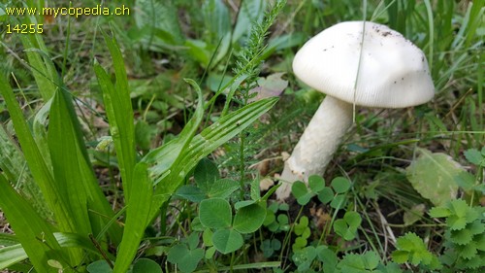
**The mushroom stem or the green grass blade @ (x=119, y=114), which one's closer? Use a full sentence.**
Between the green grass blade @ (x=119, y=114) and the mushroom stem, the one more in the foreground is the green grass blade.

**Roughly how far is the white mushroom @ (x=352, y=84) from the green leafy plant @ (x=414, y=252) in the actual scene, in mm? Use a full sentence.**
distance from the white mushroom @ (x=352, y=84) to the green leafy plant @ (x=414, y=252) is roughly 97 mm

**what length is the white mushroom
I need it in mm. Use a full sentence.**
In real life, the white mushroom is about 115 mm long.

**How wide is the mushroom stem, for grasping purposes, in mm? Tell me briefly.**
The mushroom stem is roughly 23 mm across.

